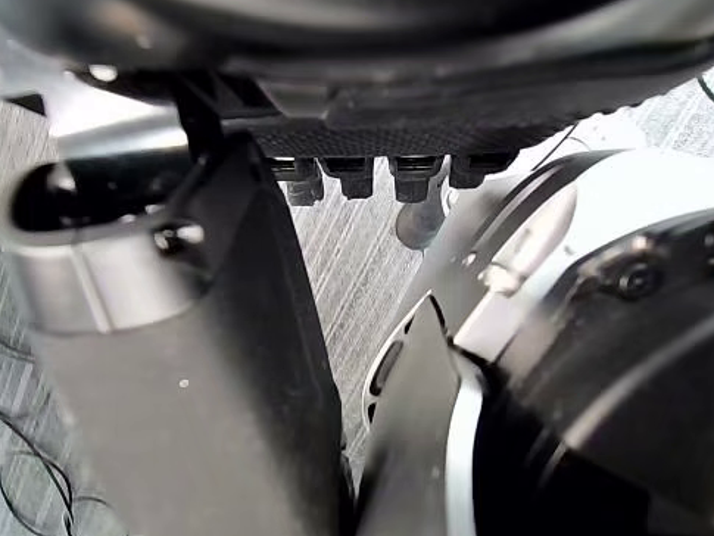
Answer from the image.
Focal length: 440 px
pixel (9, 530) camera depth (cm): 85.3
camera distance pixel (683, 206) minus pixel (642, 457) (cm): 2.2
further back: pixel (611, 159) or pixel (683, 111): pixel (683, 111)
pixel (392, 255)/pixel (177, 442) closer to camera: pixel (177, 442)
